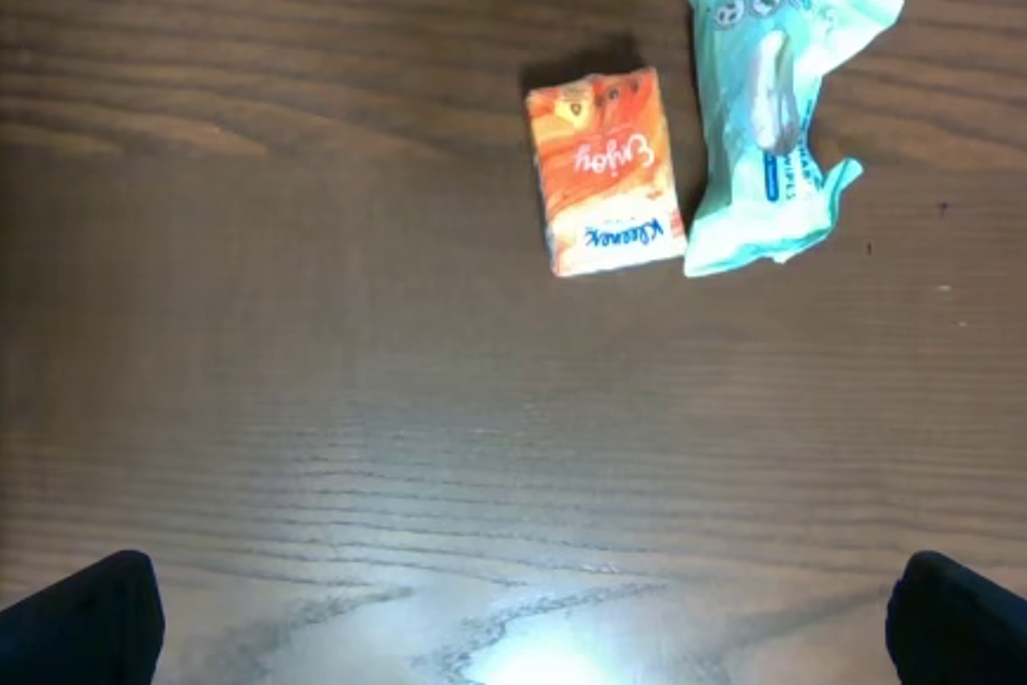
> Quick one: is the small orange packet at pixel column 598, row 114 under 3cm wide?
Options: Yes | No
No
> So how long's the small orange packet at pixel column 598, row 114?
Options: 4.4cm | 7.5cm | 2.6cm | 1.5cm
7.5cm
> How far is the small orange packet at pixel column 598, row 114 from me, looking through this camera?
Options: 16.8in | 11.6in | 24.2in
11.6in
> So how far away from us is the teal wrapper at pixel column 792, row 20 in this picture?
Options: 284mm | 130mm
284mm
